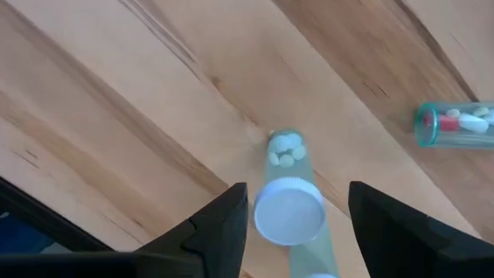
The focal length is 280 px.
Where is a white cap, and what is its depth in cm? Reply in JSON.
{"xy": [290, 218], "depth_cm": 10.1}
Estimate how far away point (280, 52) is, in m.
0.139
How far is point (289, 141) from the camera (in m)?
0.147
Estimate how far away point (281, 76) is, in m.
0.143
